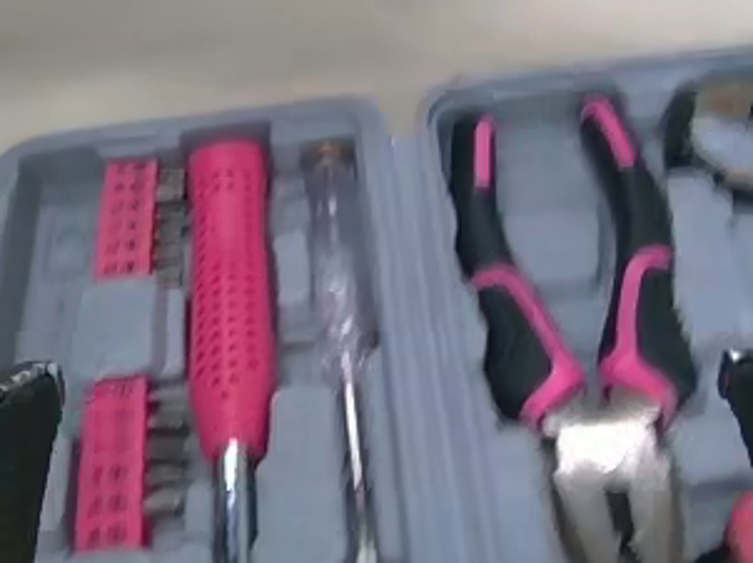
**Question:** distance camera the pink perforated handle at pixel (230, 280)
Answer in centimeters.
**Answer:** 25.9 cm

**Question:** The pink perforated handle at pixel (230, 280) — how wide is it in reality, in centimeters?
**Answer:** 2.1 cm

